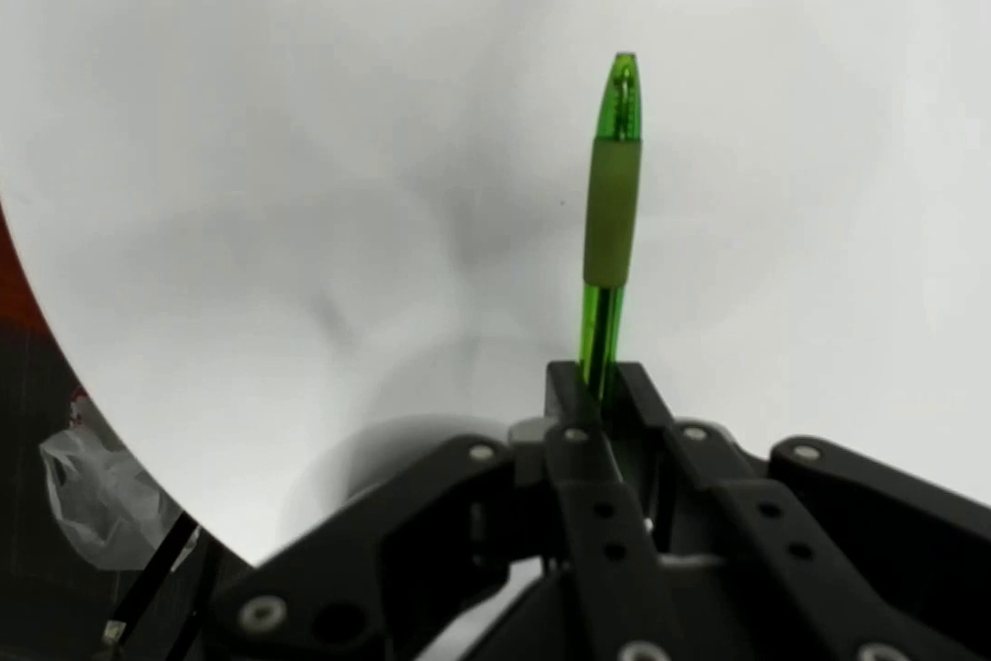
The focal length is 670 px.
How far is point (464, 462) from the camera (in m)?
0.117
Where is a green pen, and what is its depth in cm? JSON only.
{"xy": [615, 168], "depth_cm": 14.2}
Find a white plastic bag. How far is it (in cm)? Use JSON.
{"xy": [113, 510], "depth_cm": 101.0}
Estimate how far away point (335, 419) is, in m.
0.355
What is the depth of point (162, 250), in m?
0.319
